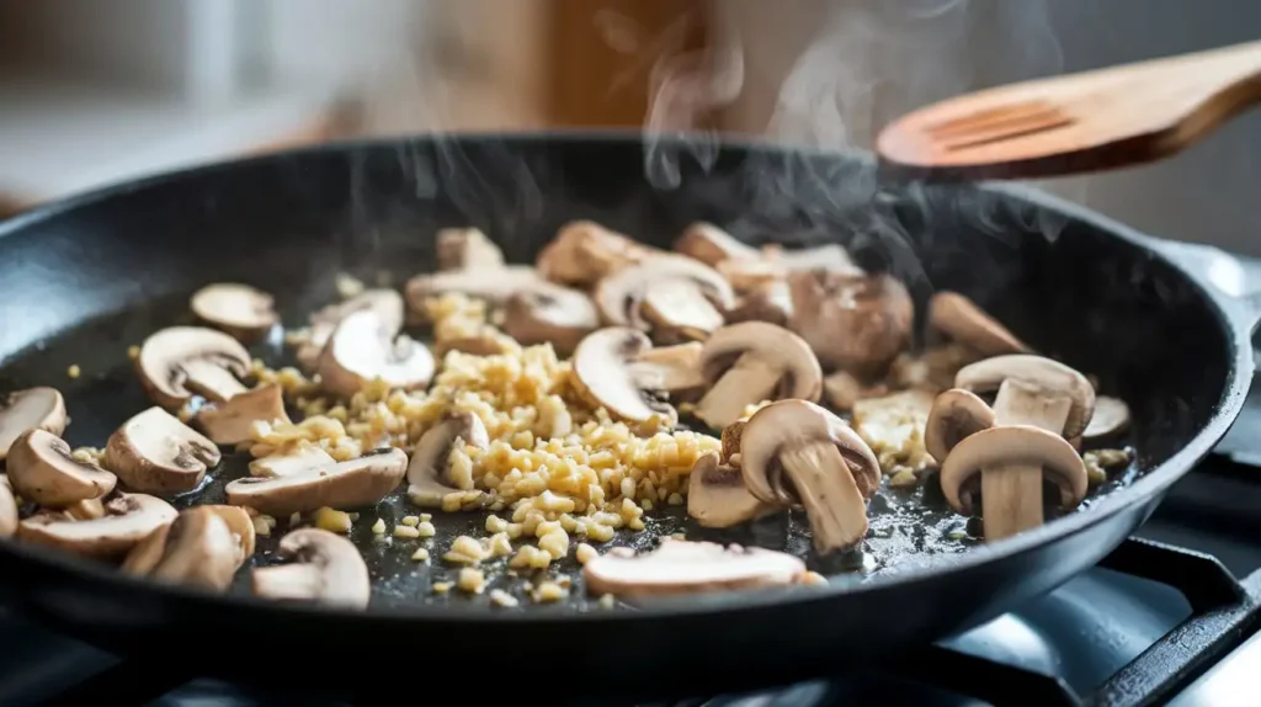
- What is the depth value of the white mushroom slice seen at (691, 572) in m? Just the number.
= 0.424
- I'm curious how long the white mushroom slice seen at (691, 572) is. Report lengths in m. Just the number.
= 0.045
